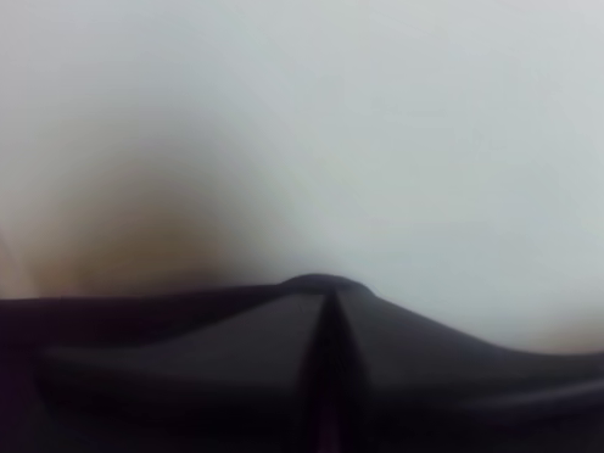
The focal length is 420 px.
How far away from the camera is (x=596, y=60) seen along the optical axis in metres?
0.190

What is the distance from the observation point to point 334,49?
21.4cm

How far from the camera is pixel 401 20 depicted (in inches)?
7.88

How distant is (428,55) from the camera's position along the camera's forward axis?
0.206m

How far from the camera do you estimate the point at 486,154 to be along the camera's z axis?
0.227 metres

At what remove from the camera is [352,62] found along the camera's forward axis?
0.215m

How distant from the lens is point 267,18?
0.692 ft
